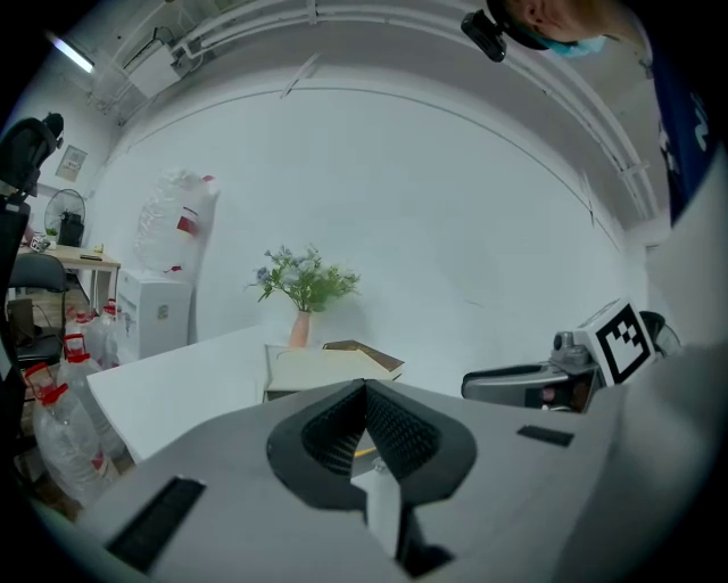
distance camera point (267,222)
Report lengths in cm. 67.0
Next, the distance between point (267,222) and point (453,166). Report lengths in cm. 92.3
If you measured straight from point (372,224) to point (213,382) with a ruler, what would you get? Report lengths in cm. 70.3
which is deeper point (213,382) or point (403,418) point (213,382)
Does point (518,277) lie beyond 38 cm of the camera? yes
Give the depth of point (372,224) relative to the camera. Report lengths in cm. 67.5
Camera distance of point (383,171)? Report lengths in cm. 67.8
distance from point (518,277) to point (403,418)? Report lengths in cm. 98.0
